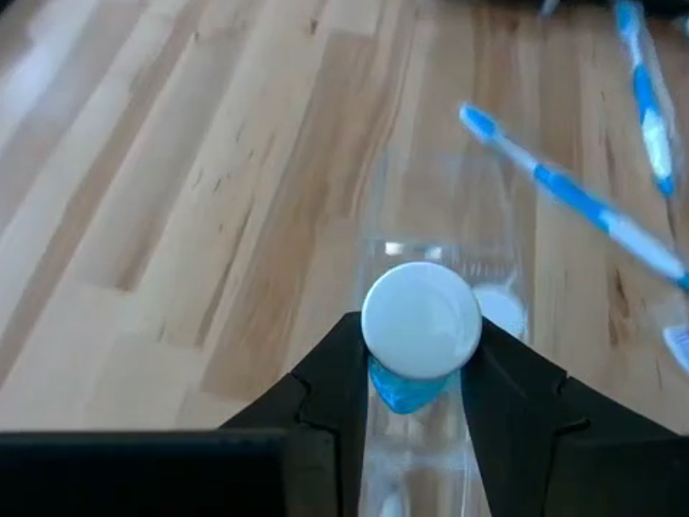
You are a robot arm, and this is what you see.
> Please report the distance between the lens and the white cap at pixel (421, 320).
8.4 cm
> Verify: pixel (317, 135) has smaller depth from the camera than pixel (401, 346). (yes/no)
no
> Need depth of pixel (198, 391) from the camera.
24.1 cm
> Kindly provide the distance between the white cap at pixel (421, 320) and pixel (401, 346).
0.6 cm
> Which object, pixel (142, 55) or pixel (243, 184), has more distance to the camera?
pixel (142, 55)
> I want to know how far pixel (132, 118) is from the camera.
32.4 cm
